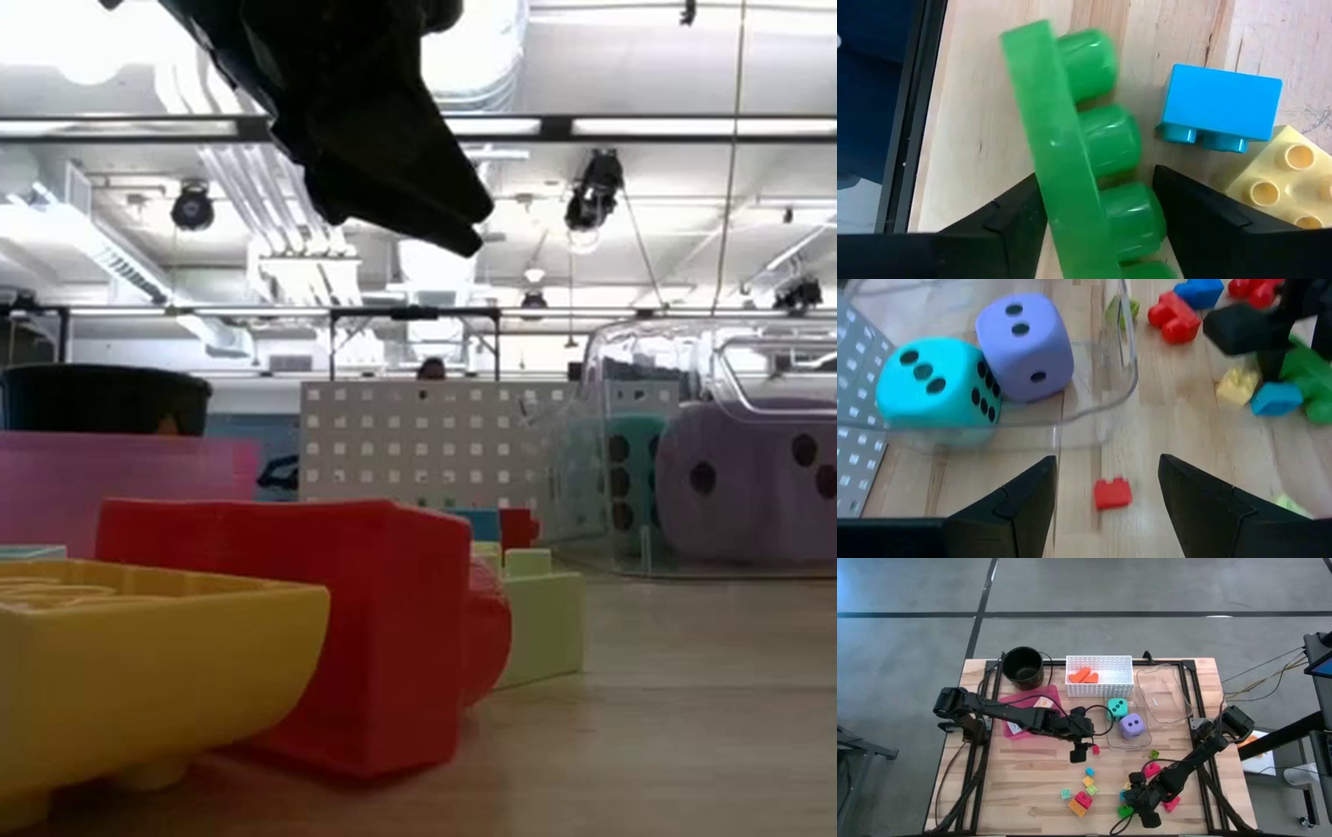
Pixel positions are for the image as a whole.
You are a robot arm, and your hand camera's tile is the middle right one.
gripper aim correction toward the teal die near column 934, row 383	left: 0.14 m; up: 0.01 m
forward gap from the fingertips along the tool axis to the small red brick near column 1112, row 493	0.09 m
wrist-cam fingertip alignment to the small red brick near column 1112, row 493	right: 0.01 m; down: 0.08 m
